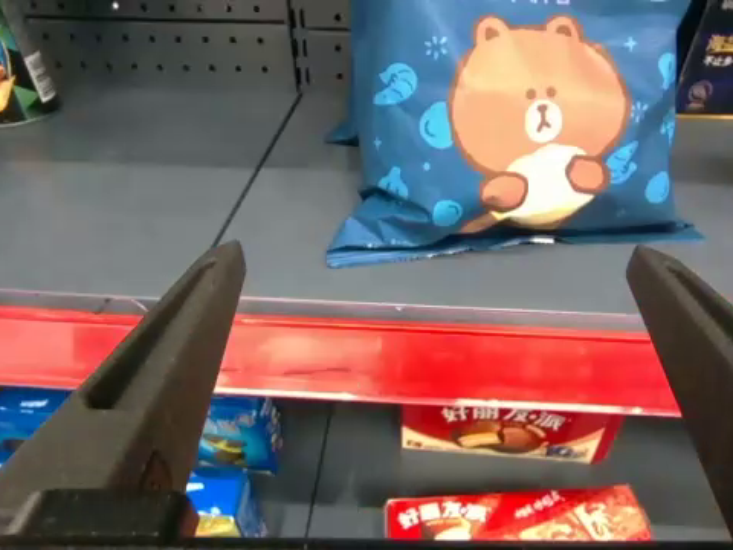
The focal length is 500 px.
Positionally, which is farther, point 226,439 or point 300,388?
point 226,439

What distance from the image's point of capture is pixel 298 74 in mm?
421

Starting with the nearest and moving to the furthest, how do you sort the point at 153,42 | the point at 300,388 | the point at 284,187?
1. the point at 300,388
2. the point at 284,187
3. the point at 153,42

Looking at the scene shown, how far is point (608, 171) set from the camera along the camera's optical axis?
0.217 meters

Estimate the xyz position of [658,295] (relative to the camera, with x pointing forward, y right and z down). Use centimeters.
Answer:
(10.5, 6.4, 0.5)

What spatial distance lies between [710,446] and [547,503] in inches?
15.84

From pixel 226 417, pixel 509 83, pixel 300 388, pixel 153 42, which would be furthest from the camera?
pixel 226 417

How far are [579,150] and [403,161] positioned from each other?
77 mm

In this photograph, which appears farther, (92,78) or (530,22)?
(92,78)

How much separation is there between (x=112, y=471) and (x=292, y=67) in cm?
39.8

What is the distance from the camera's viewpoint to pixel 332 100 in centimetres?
40.4

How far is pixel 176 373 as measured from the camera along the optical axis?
87 millimetres

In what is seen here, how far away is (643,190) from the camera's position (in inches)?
8.92

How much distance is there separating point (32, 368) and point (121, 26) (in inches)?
11.24

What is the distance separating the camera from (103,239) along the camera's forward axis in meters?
0.275

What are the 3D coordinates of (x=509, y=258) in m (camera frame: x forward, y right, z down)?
(0.245, 0.071, -0.008)

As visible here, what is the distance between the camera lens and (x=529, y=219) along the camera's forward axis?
0.226m

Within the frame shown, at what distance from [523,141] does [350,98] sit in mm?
194

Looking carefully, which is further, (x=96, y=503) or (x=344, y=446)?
(x=344, y=446)

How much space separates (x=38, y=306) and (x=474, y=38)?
0.772 ft

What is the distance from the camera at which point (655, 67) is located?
0.691ft

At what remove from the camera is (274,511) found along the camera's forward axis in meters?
0.528

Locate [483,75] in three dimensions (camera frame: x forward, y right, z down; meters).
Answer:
(0.202, 0.048, -0.082)
